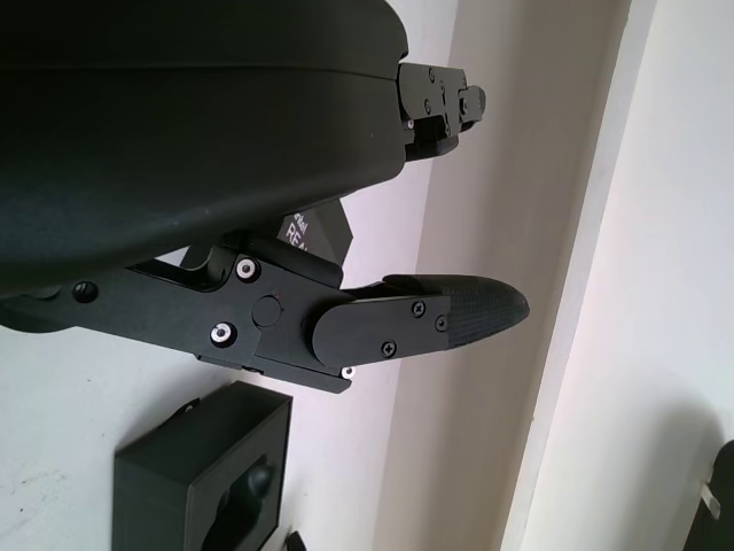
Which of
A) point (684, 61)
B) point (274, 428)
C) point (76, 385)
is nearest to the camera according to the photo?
point (76, 385)

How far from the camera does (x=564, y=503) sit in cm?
58.0

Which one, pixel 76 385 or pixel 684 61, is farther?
pixel 684 61

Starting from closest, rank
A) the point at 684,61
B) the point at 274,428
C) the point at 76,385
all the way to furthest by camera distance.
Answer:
the point at 76,385 < the point at 274,428 < the point at 684,61

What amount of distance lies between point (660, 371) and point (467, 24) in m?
0.446

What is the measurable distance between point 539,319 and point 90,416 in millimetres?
456

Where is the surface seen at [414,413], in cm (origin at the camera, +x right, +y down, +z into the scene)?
(6.2, 18.3, 57.7)

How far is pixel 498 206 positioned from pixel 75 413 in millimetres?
442

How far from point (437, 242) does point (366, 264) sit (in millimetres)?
161

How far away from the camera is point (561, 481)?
1.882ft

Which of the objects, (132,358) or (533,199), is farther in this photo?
(533,199)

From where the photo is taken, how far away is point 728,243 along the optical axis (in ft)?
1.556

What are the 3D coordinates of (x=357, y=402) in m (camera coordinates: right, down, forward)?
(-0.009, 0.131, 0.452)

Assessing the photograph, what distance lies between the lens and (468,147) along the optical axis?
1.628 ft

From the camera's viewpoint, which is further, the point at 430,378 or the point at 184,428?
the point at 430,378

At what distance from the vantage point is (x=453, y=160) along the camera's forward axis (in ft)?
1.651

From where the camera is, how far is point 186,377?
0.205 meters

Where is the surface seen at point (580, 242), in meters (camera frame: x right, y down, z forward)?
(0.221, -0.029, 0.461)

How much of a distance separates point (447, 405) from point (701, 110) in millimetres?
422

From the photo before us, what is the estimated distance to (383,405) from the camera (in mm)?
540

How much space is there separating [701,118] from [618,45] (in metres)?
0.122

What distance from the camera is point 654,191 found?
475 millimetres

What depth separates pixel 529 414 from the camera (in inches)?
20.48
